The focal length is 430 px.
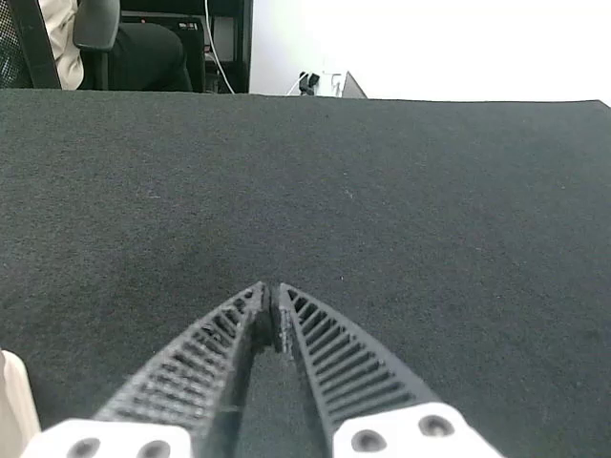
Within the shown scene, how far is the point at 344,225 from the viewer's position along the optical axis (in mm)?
287

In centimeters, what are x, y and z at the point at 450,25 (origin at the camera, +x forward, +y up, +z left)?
(110.8, 50.2, -38.1)

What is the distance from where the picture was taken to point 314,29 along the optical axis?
151.3cm

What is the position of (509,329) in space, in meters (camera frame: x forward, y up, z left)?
(0.244, -0.060, -0.117)

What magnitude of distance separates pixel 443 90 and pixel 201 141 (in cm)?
101.4

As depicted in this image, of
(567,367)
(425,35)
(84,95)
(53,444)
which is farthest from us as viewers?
(425,35)

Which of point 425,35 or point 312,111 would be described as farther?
point 425,35

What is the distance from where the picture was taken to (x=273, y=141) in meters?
0.345

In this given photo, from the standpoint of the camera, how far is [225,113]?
364mm

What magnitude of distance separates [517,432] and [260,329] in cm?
15.4

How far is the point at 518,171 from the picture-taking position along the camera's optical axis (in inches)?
14.21

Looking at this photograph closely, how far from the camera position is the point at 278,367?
201 mm

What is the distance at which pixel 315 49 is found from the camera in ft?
5.094

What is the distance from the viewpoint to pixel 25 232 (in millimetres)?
250

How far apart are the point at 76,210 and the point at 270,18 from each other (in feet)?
4.688

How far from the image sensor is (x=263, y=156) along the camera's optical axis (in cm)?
32.9

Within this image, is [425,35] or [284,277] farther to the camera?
[425,35]

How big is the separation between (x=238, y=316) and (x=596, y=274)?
0.888 feet

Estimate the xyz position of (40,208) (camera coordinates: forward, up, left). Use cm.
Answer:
(26.4, 0.8, 15.8)

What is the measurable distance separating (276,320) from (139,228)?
6.53 inches

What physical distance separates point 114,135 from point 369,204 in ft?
0.643

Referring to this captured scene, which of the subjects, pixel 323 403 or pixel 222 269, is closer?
pixel 323 403

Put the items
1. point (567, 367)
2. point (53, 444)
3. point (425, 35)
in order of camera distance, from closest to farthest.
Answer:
point (53, 444), point (567, 367), point (425, 35)
